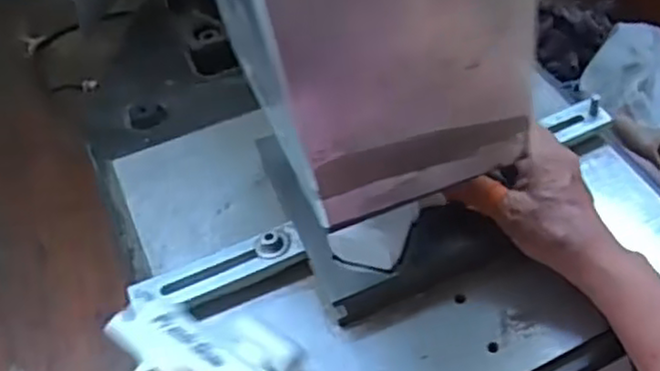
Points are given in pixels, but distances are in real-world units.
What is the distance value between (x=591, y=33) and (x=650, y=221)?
300mm

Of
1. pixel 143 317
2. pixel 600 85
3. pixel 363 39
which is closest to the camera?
pixel 363 39

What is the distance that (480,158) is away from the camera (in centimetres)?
40.1

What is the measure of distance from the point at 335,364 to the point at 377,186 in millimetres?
136

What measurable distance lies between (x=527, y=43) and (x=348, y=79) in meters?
0.094

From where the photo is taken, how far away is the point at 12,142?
80.3 cm

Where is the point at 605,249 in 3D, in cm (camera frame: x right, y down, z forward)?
(17.2, 3.9, 41.9)

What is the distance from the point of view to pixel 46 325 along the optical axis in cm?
64.3

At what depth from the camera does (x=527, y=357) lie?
433 mm

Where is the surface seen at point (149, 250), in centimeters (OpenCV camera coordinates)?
(-12.6, 5.0, 56.0)

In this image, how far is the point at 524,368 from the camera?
429 millimetres

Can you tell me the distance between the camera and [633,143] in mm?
577

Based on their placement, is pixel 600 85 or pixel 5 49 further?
pixel 5 49

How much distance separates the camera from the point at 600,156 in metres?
0.538

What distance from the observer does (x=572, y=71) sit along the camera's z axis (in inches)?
28.47

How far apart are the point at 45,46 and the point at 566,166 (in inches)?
25.45

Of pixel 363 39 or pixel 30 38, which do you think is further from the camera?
pixel 30 38

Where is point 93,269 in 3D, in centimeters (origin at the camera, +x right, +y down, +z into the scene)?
(-19.8, 7.7, 67.8)

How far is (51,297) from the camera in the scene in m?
0.663

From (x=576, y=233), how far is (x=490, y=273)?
3.24 inches

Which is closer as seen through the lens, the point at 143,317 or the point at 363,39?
the point at 363,39

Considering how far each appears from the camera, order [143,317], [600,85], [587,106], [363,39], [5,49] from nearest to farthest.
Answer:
[363,39] < [143,317] < [587,106] < [600,85] < [5,49]

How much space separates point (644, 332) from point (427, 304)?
0.149 m
